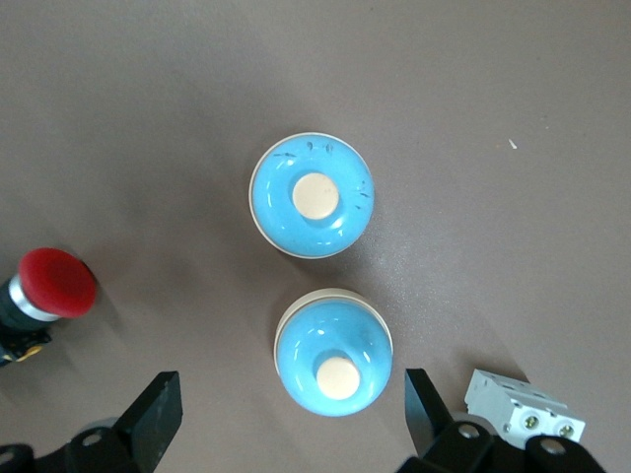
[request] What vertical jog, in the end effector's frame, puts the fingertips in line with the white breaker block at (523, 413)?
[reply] 23 mm down
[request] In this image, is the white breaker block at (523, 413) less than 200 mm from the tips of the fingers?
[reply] yes
